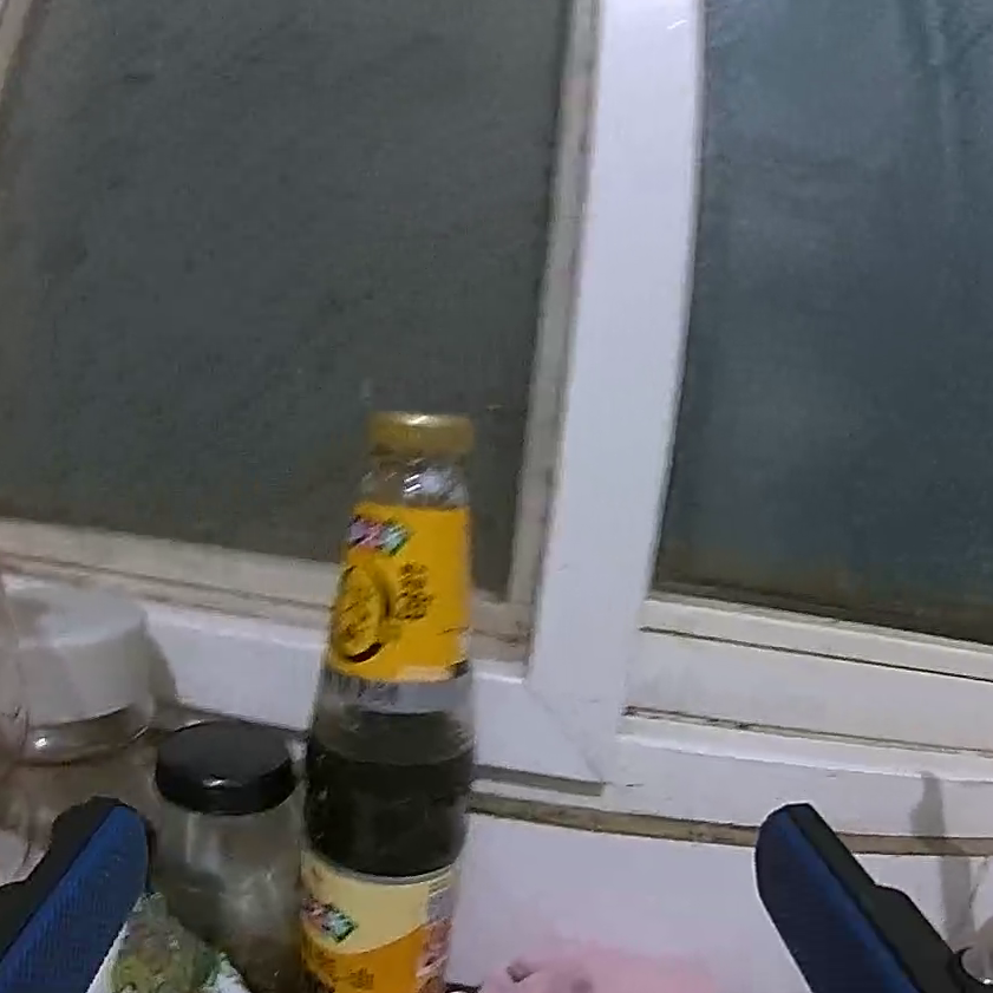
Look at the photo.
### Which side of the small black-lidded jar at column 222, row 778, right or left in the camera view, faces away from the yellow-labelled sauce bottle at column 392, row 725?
left

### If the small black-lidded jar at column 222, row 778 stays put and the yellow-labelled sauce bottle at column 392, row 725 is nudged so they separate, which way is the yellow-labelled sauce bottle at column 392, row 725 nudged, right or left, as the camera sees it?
right

